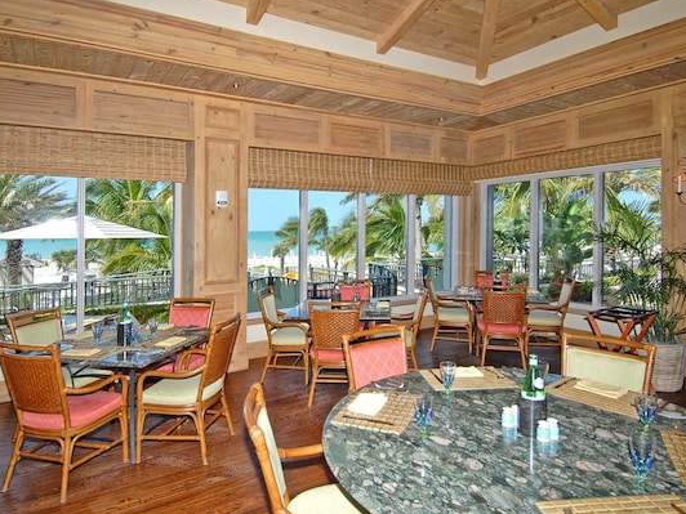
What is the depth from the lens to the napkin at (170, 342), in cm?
328.9
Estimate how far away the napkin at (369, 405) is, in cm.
194.3
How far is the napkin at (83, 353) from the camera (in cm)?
300.8
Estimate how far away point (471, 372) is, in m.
2.385
